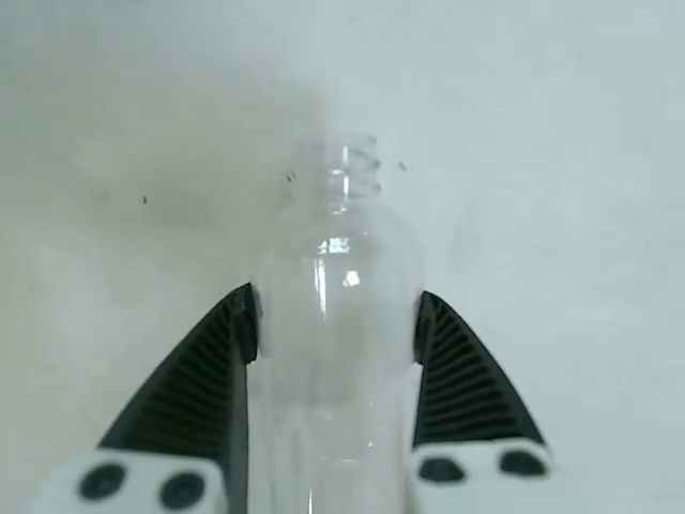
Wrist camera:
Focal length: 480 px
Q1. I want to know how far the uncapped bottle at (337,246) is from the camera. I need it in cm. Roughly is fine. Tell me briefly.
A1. Roughly 14 cm.

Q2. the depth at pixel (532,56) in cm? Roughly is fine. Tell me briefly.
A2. Roughly 13 cm from the viewpoint.

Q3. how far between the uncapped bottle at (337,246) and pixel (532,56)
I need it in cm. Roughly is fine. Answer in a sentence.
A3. That's roughly 7 cm.

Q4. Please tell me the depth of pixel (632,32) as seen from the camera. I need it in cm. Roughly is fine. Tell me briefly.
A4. Maybe 13 cm.

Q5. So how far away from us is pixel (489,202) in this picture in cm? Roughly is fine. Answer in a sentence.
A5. The depth is 14 cm.

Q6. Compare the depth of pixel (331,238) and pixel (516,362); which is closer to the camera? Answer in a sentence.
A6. The nearer one is pixel (331,238).

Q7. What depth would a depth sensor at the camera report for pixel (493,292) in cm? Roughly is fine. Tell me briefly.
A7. 16 cm, roughly.

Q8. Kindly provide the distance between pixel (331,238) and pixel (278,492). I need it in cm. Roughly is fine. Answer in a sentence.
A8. The distance is about 10 cm.

